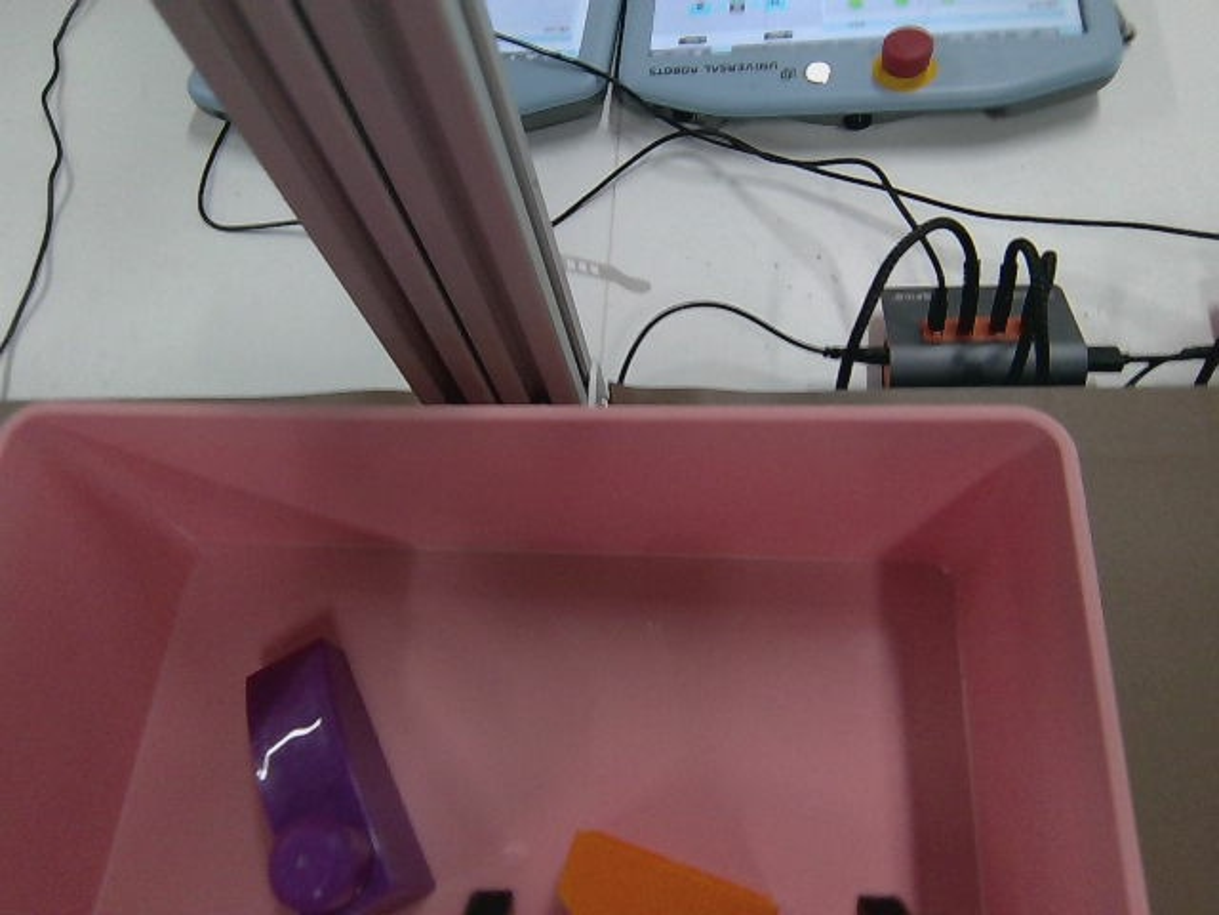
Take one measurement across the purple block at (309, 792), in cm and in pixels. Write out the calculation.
True size ≈ 4.2 cm
Edge pixels: (266, 809), (385, 763)
Size in the image = √((385 − 266)² + (809 − 763)²) = 128 px
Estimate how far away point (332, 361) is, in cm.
53.5
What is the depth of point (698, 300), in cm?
51.6
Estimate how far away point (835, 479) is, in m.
0.27
